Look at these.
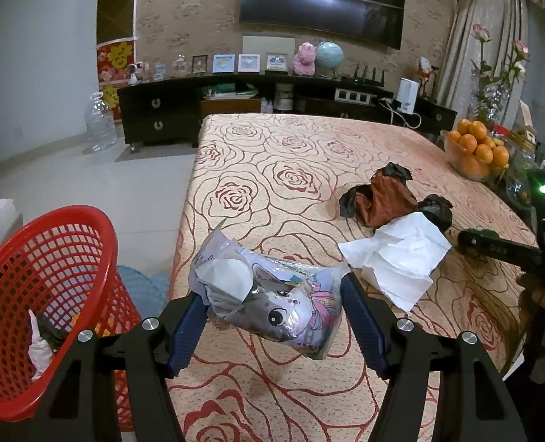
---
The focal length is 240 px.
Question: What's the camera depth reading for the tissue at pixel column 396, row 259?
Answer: 17.4 cm

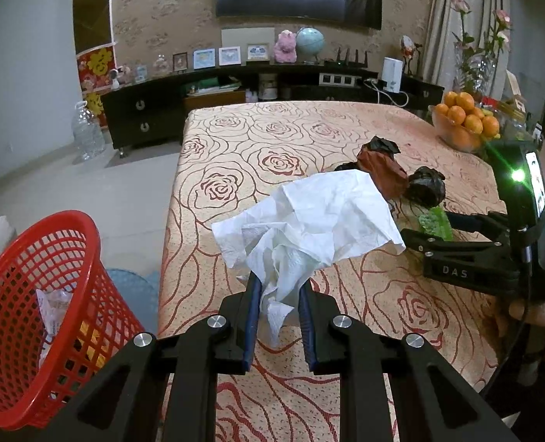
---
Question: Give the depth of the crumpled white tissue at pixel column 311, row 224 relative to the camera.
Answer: 11.6 cm

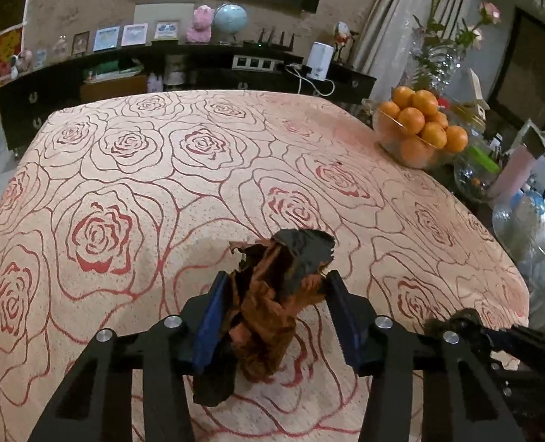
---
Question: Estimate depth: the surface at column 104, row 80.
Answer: 79.2 cm

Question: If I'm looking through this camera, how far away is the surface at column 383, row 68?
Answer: 147.9 cm

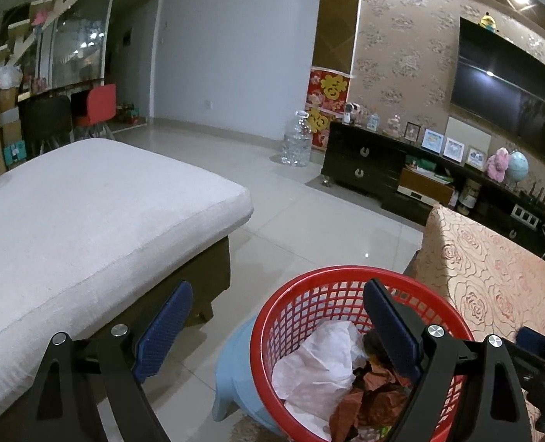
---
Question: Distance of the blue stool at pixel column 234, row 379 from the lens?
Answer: 28.3 cm

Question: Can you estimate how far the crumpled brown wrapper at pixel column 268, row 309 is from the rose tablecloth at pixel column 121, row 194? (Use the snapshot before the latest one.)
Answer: 17.2 cm

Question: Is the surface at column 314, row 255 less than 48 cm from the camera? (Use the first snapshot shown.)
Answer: Yes

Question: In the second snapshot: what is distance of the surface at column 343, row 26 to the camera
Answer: 131.7 cm

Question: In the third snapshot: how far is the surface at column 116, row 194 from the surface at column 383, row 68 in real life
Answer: 203.7 cm

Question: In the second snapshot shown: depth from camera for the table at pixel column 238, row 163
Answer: 34.1 cm

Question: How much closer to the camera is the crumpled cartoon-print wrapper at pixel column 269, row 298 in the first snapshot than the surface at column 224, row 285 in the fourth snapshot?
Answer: 47.5 cm

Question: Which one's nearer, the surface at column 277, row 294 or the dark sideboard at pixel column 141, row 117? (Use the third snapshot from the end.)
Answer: The surface at column 277, row 294

